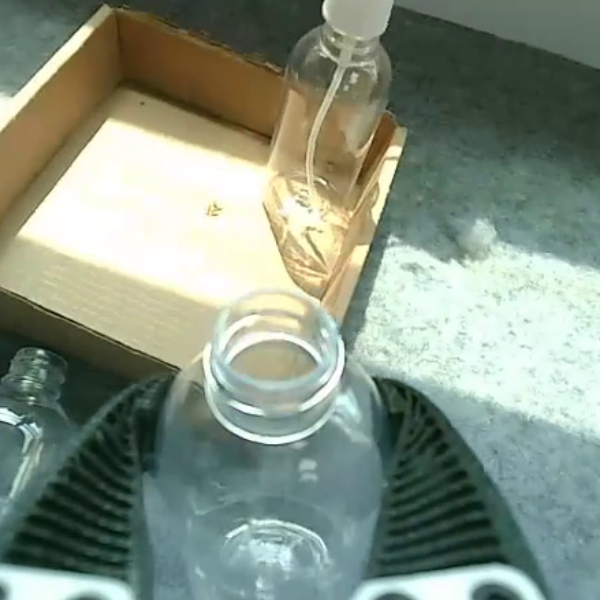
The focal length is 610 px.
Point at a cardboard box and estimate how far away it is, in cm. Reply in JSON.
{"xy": [99, 223], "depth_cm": 27.4}
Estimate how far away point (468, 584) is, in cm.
7.4
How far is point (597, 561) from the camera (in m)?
0.242
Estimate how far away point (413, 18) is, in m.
0.401
